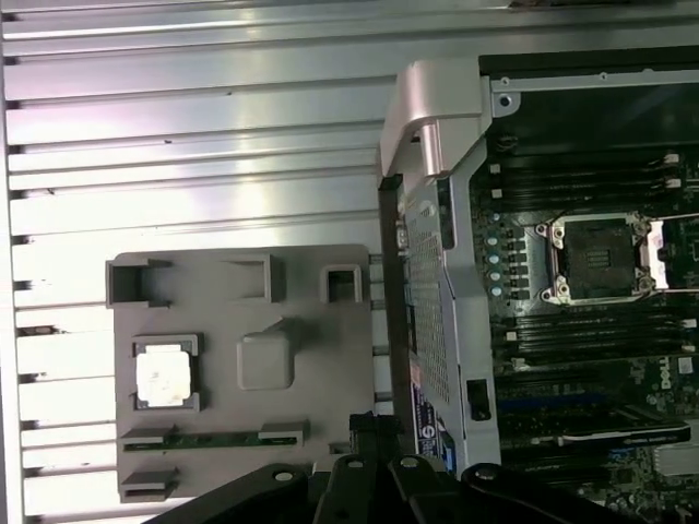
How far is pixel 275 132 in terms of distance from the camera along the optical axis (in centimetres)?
37.9

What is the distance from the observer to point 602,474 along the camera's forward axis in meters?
0.35

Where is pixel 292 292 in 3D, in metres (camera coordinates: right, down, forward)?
(-0.049, 0.021, 0.368)

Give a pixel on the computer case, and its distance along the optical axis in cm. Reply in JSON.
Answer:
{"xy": [430, 311], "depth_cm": 26.2}

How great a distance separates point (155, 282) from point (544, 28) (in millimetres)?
413

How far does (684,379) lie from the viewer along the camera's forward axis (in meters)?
0.36

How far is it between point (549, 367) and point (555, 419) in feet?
0.18

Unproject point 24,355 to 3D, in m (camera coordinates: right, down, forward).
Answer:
(-0.279, 0.076, 0.366)

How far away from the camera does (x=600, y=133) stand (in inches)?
12.70

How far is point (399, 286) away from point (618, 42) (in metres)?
0.30

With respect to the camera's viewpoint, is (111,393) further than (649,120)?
Yes

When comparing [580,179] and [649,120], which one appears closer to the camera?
[649,120]

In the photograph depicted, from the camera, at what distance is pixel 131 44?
1.245ft

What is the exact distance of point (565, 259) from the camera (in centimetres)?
35.9

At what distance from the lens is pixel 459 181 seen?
225 mm

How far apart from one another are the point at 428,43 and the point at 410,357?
10.92 inches

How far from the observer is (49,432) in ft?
1.20

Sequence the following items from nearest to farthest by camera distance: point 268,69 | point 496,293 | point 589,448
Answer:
point 589,448
point 496,293
point 268,69
